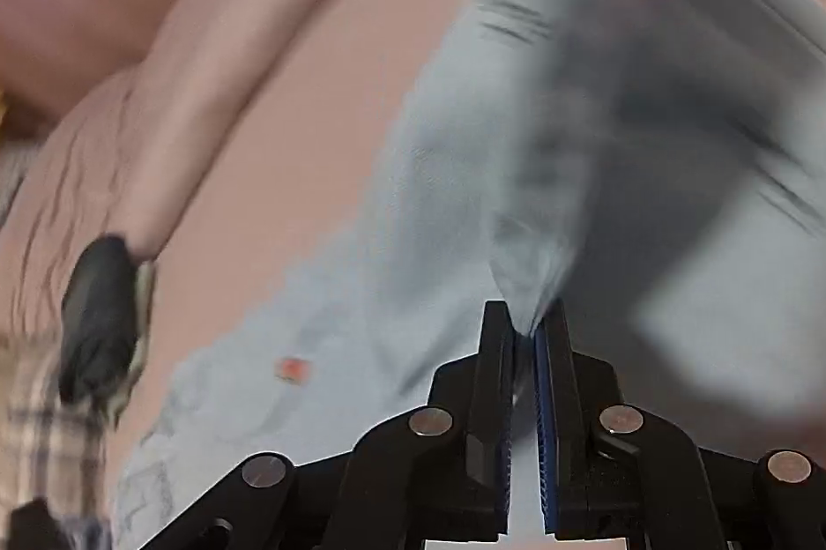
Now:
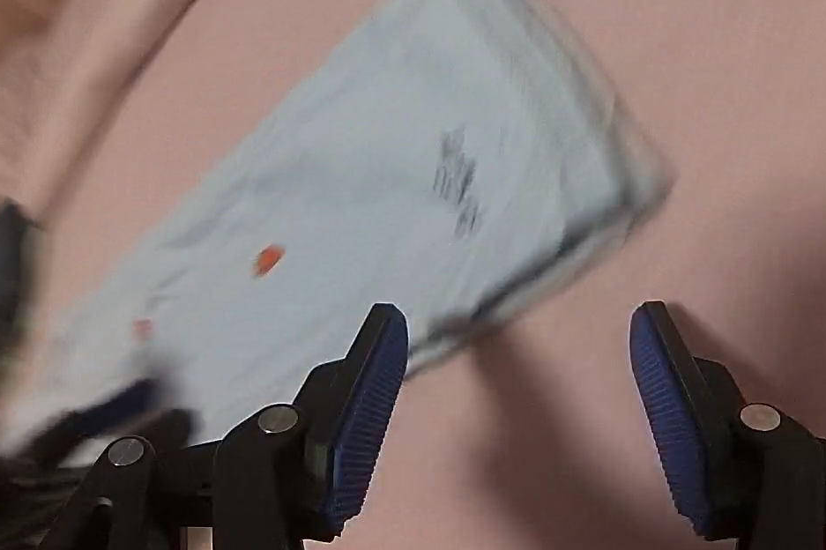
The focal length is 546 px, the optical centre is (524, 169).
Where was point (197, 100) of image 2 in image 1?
[359, 151]
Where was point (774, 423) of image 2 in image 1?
on the gripper
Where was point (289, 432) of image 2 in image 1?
on the gripper
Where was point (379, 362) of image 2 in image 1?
on the gripper
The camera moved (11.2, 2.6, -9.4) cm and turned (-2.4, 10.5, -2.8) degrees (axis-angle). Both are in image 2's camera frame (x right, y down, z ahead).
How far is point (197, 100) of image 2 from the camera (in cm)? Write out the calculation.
Match in image 1: (359, 151)
Lens distortion: too large to triangulate
Depth by eye: about 37.0 cm
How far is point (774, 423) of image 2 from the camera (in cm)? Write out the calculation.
Match in image 1: it moves with the camera, so can't triangulate
Depth by eye: about 7.2 cm
